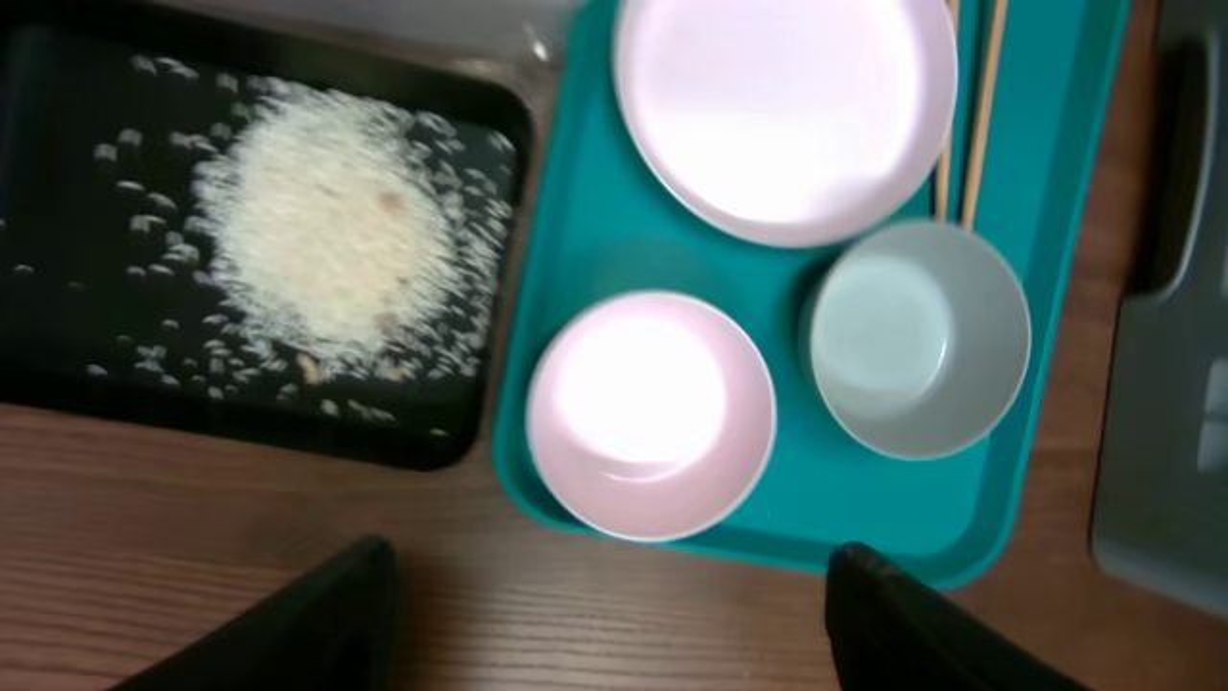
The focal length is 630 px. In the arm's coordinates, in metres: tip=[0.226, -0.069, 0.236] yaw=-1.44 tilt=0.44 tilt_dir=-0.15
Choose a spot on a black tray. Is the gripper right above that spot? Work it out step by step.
Black tray: pixel (73, 95)
Spot straight below the gripper: (556, 398)
Offset right in the picture ≈ -0.237 m
Offset up in the picture ≈ 0.147 m
Picture right, in the arm's axes = (cos(yaw), sin(yaw)) = (cos(-1.44), sin(-1.44)) = (0.130, -0.991)
Picture up, in the arm's axes = (-sin(yaw), cos(yaw)) = (0.991, 0.130)
Move = offset right × picture right + offset up × picture up = -0.237 × (0.130, -0.991) + 0.147 × (0.991, 0.130) = (0.115, 0.254) m
New position = tip + move = (0.226, -0.069) + (0.115, 0.254) = (0.341, 0.185) m
Distance to move = √(0.115² + 0.254²) = 0.279 m
Lined up (within 0.02 m)? 0.279 ≥ 0.02, so no
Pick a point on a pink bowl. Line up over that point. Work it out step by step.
Pink bowl: pixel (649, 392)
Spot straight below the gripper: (556, 398)
Offset right in the picture ≈ 0.050 m
Offset up in the picture ≈ 0.000 m
Picture right, in the arm's axes = (cos(yaw), sin(yaw)) = (cos(-1.44), sin(-1.44)) = (0.130, -0.991)
Picture up, in the arm's axes = (-sin(yaw), cos(yaw)) = (0.991, 0.130)
Move = offset right × picture right + offset up × picture up = 0.050 × (0.130, -0.991) + 0.000 × (0.991, 0.130) = (0.007, -0.050) m
New position = tip + move = (0.226, -0.069) + (0.007, -0.050) = (0.233, -0.119) m
Distance to move = √(0.007² + (-0.050)²) = 0.050 m
Lined up before moving (within 0.02 m)? 0.050 ≥ 0.02, so no
